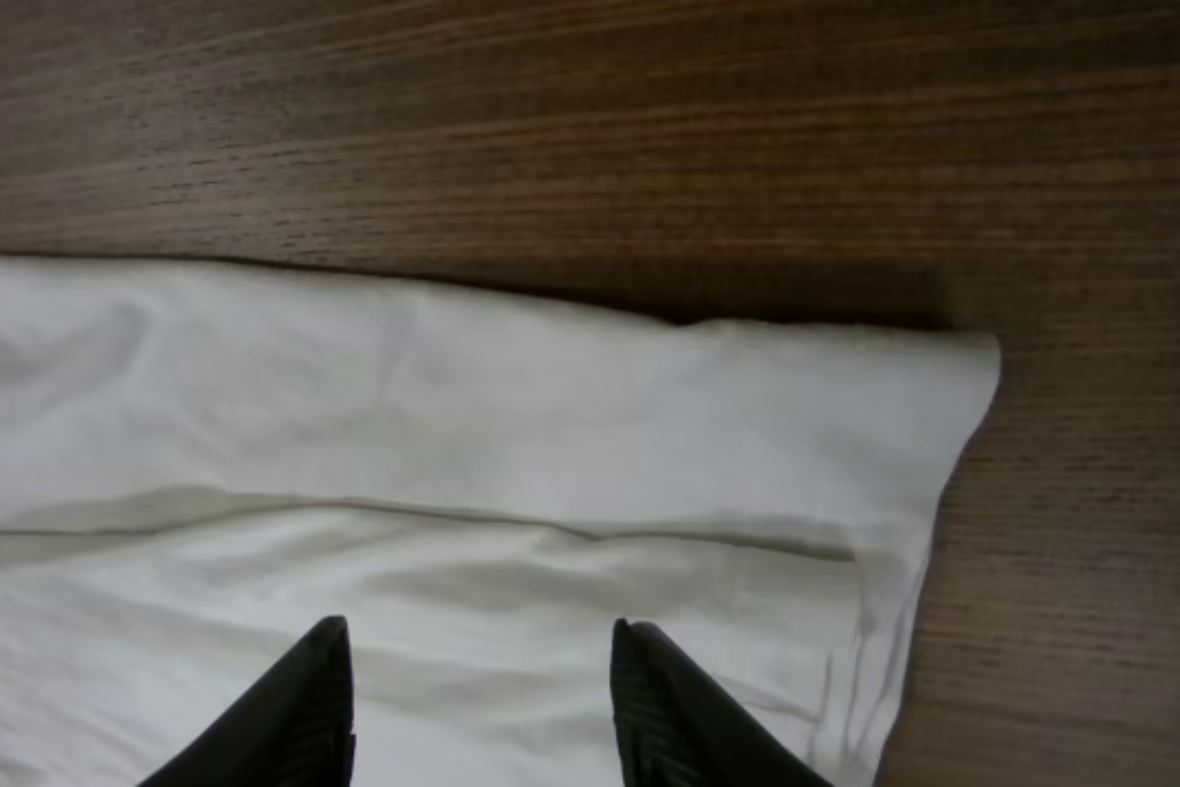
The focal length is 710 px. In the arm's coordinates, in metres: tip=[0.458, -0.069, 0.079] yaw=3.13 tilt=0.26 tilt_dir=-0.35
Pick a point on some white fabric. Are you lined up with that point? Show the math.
White fabric: at (158, 457)
Where the gripper would land: (586, 417)
Offset right in the image: about -0.132 m
Offset up in the image: about -0.030 m
Image right, in the arm's axes = (cos(yaw), sin(yaw)) = (cos(3.13), sin(3.13)) = (-1.000, 0.012)
Image up, in the arm's axes = (-sin(yaw), cos(yaw)) = (-0.012, -1.000)
Move = offset right * image right + offset up * image up = -0.132 * (-1.000, 0.012) + (-0.030) * (-0.012, -1.000) = (0.132, 0.028) m
New position = tip + move = (0.458, -0.069) + (0.132, 0.028) = (0.590, -0.041) m
Length of the move = sqrt(0.132^2 + 0.028^2) = 0.135 m
Lined up (within 0.02 m)? 0.135 >= 0.02, so no
